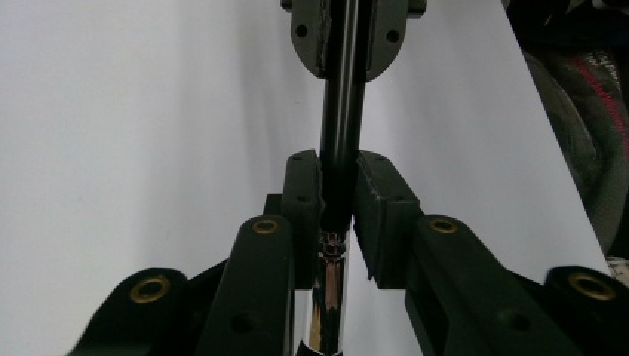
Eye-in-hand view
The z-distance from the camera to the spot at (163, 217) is 178 mm.
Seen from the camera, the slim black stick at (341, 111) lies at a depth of 89 mm.
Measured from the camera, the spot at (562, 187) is 169 mm away.
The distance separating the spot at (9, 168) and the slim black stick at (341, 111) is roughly 218 mm.
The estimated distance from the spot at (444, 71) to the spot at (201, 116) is 150 mm.
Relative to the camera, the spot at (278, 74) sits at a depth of 200 mm.
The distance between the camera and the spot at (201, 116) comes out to 195 mm.
